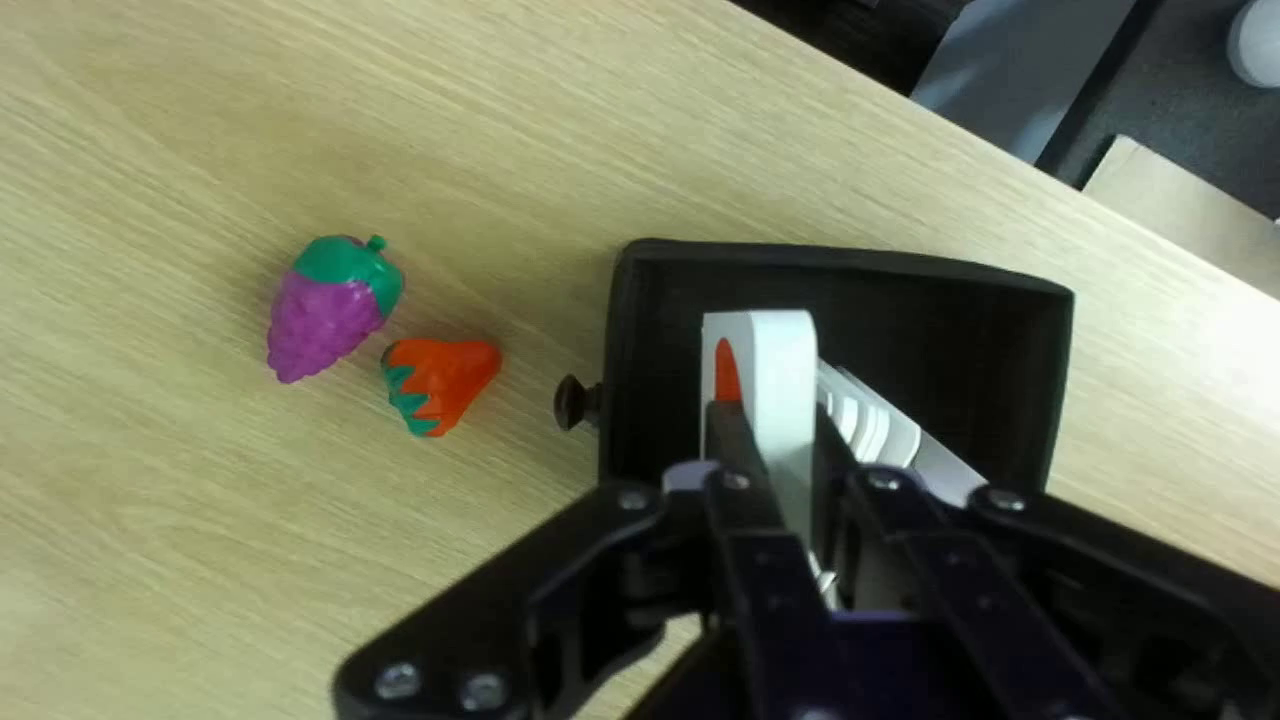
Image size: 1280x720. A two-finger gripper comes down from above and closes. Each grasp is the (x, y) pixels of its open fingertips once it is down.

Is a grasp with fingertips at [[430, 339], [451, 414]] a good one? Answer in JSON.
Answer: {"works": false, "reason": "too_narrow"}

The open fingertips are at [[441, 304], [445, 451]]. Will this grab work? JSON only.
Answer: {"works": true}

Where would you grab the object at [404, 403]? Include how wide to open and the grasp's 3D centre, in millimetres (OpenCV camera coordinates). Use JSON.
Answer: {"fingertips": [[419, 307], [461, 444]], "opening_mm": 65, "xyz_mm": [-90, 6, 332]}

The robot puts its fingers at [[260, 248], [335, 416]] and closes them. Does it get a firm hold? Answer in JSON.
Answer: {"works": true}

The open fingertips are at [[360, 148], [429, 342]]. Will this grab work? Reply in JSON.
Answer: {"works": false, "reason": "slips"}

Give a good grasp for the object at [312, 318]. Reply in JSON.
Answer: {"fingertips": [[319, 201], [351, 399]]}

